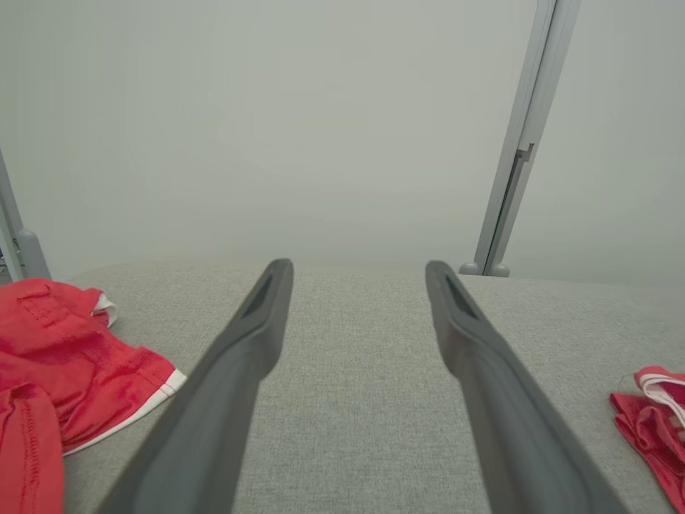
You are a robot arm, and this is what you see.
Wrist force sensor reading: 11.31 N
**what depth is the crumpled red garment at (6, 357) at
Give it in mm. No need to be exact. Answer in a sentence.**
I'd estimate 227 millimetres.

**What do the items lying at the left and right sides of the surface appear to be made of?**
Fabric

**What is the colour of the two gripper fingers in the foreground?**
The two gripper fingers are grey.

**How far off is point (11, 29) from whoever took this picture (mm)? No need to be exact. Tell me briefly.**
Depth: 598 millimetres.

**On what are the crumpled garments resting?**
On the grey, textured surface

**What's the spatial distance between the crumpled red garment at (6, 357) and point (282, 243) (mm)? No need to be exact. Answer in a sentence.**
They're about 544 millimetres apart.

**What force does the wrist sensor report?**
11.31 N

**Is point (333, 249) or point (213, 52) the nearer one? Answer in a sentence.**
Point (213, 52) is nearer.

